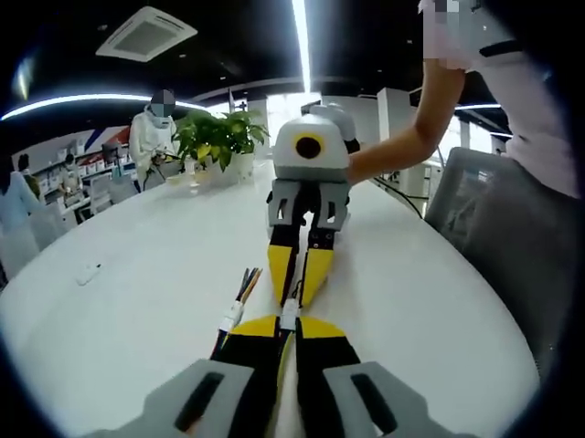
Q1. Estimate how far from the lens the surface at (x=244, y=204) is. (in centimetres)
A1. It's 45.5cm away.

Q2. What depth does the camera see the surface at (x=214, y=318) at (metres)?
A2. Its depth is about 0.149m.

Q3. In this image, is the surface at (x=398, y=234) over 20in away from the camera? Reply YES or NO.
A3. NO

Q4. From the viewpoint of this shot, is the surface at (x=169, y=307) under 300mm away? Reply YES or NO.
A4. YES

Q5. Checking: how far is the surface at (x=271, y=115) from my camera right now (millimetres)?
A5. Looks like 5140mm.

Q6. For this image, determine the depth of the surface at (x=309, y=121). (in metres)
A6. 0.167m or so.

